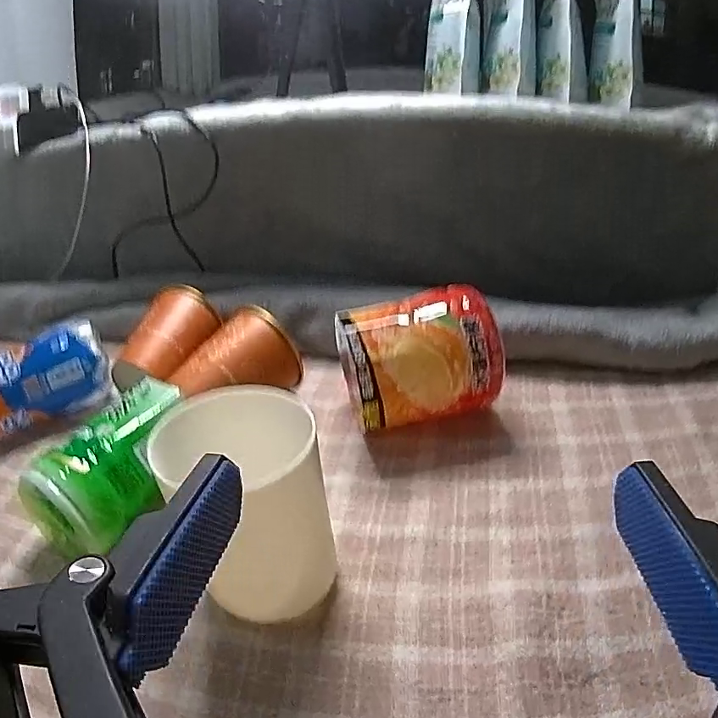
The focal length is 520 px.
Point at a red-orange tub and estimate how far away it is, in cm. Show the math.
Location: (421, 360)
Edge pixels: (408, 297), (437, 421)
Size in the image = √((437 - 408)² + (421 - 297)²) = 127 px
Physical size ≈ 8.2 cm
Depth = focal length × physical size / size in the image = 520 × 8.2 / 127 = 33.6 cm
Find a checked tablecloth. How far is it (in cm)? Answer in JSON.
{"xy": [506, 636], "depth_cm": 21.2}
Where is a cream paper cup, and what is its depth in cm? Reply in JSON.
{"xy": [260, 500], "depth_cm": 18.1}
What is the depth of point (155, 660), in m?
0.061
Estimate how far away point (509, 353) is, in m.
0.413
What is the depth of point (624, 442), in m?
0.334
